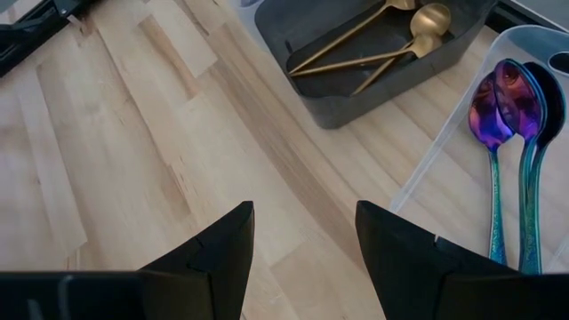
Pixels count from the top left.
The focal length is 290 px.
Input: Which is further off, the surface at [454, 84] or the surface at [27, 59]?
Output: That's the surface at [27, 59].
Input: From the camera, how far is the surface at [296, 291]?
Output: The depth is 28.1 cm.
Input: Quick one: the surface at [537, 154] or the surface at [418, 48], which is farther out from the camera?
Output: the surface at [418, 48]
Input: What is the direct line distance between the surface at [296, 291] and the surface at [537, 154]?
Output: About 24.0 cm apart.
